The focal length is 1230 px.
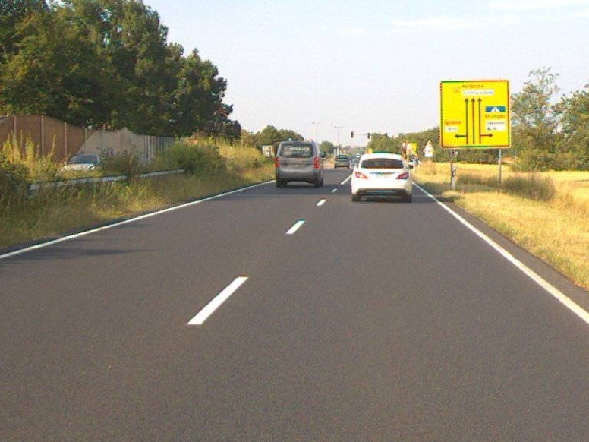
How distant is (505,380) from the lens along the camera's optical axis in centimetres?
828

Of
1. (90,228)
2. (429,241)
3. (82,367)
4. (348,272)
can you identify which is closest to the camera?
(82,367)

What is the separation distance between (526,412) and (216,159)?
4860 centimetres

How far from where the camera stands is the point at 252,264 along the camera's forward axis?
55.1 ft

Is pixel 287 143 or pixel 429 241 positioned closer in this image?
pixel 429 241

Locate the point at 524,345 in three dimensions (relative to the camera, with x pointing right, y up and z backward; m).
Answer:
(1.84, -0.95, -9.78)

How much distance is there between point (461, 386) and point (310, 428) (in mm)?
1543

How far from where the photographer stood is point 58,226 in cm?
2418

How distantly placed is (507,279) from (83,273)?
520 centimetres

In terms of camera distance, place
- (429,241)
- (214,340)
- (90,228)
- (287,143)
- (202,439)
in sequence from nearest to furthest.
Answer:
(202,439)
(214,340)
(429,241)
(90,228)
(287,143)

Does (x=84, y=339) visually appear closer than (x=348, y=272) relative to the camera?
Yes

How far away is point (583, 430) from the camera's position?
6.84m

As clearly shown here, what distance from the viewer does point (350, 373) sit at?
855 cm

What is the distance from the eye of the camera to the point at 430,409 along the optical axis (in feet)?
24.4

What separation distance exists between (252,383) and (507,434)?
2050 mm

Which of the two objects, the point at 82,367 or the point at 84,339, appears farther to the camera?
the point at 84,339

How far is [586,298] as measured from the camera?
1270 centimetres

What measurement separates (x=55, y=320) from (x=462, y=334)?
3736 mm

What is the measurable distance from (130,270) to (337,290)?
343 centimetres

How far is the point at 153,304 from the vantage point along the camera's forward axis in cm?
1244

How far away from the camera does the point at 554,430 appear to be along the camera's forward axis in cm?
685

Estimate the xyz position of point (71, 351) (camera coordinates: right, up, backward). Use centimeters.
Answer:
(-168, -93, -956)

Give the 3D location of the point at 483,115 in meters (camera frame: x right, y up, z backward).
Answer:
(9.39, 5.00, -60.53)
